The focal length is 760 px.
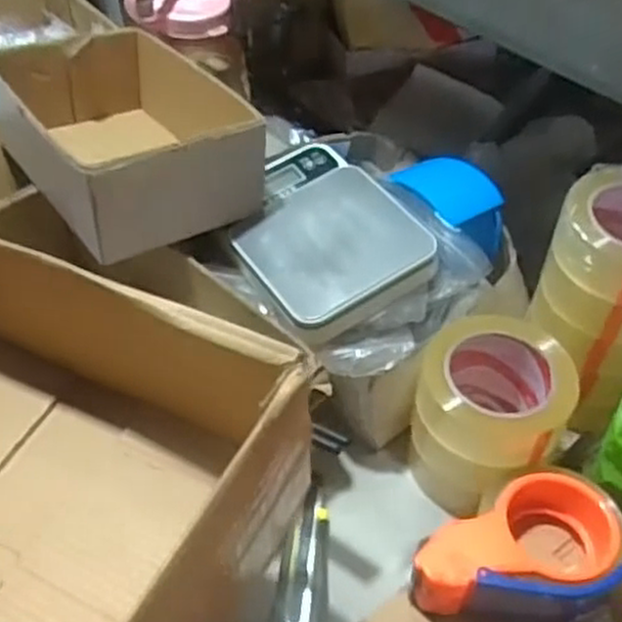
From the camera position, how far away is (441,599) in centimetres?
49.3

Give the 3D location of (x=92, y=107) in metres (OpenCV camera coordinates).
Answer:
(-0.228, -0.213, 0.796)

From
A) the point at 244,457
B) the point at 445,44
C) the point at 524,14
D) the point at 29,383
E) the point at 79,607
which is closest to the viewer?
the point at 244,457

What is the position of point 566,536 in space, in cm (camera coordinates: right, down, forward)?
(18.9, 16.7, 55.6)

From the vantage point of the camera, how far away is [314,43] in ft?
3.43

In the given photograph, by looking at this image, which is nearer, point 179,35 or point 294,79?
point 179,35

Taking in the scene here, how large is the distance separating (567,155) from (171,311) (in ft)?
1.86

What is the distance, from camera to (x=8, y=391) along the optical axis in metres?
0.53

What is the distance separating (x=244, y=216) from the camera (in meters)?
0.67

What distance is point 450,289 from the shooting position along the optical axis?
666 millimetres

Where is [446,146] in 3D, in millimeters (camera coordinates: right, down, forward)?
(172, -210, 964)

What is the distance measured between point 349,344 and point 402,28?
1.854 ft

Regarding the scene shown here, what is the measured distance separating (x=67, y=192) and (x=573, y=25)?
0.42 metres

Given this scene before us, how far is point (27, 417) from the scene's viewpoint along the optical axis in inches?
20.11

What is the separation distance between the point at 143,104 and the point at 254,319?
1.134 ft

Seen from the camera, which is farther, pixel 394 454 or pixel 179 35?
pixel 179 35

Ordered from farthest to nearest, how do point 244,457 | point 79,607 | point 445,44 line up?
point 445,44
point 79,607
point 244,457

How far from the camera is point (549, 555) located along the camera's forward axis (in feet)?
1.80

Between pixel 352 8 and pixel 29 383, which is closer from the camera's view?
pixel 29 383

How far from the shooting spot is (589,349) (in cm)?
60.3

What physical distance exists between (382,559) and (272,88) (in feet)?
2.18

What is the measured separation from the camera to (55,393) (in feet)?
1.72

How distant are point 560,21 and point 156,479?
0.45 m
